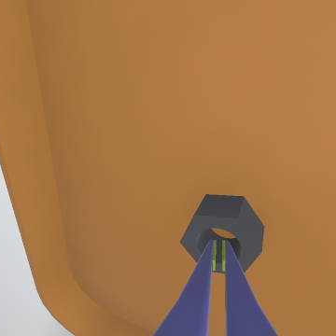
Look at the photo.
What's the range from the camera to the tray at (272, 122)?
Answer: Roughly 3.7 in from the viewpoint.
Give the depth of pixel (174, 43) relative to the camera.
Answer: Around 4.0 in.
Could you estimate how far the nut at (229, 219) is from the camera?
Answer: 4.0 in.
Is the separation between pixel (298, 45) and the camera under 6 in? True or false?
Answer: true
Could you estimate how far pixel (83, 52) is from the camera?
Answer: The depth is 4.9 in.
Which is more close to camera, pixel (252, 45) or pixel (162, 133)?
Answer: Pixel (252, 45), I think.
